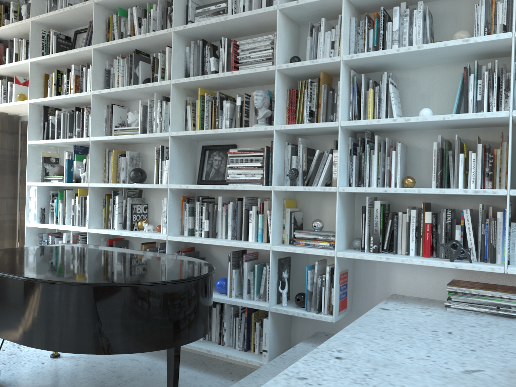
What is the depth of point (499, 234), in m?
2.269
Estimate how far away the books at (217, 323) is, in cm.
316.9
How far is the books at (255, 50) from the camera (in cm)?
302.5
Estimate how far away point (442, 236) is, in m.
2.404
